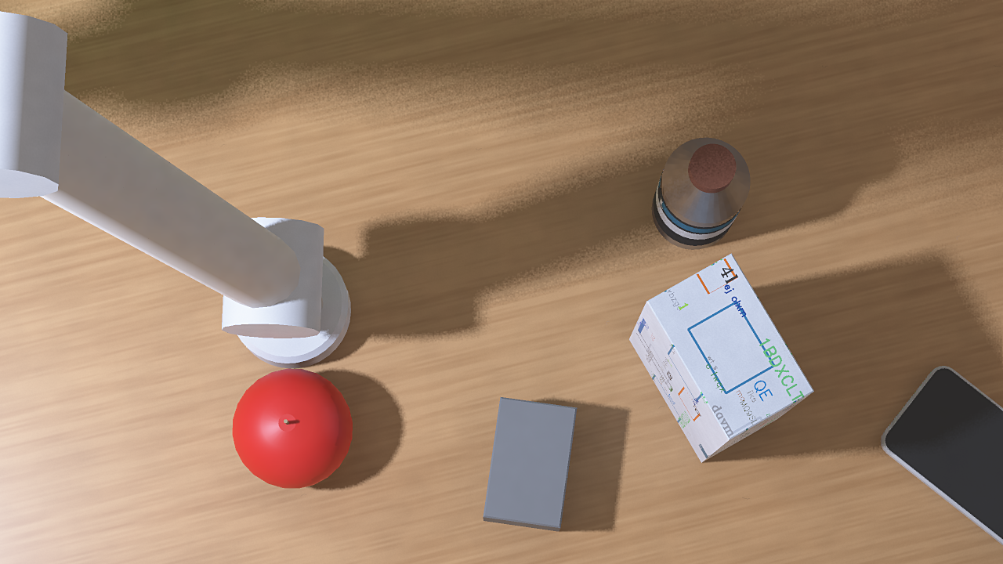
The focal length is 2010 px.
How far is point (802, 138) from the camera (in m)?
1.443
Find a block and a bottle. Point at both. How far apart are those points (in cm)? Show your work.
Block: pixel (530, 464), depth ≈ 135.3 cm
Bottle: pixel (700, 193), depth ≈ 131.7 cm
Difference in the image plane ≈ 21.2 cm
Depth difference = 135.3 - 131.7 = 3.6 cm
Distance = √(difference in the image plane² + depth difference²) = √(21.2² + 3.6²) = 21.5 cm
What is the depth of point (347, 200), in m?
1.434
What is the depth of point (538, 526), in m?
1.368
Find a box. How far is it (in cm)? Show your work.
Location: (718, 358)
Edges: (675, 285), (759, 428)
Apparent size = √((759 - 675)² + (428 - 285)²) = 166 px
Actual size ≈ 10.3 cm
Distance = focal length × actual size / apparent size = 2010 × 10.3 / 166 = 124.7 cm
